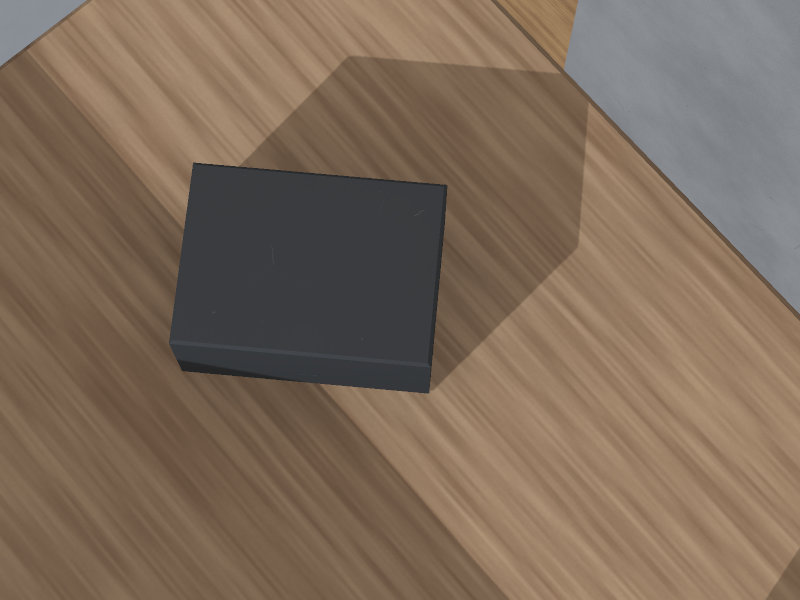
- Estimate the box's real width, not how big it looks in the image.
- The span of the box from edge to edge is 6.4cm.
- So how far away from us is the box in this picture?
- The distance from the camera to the box comes out to 44.7cm.
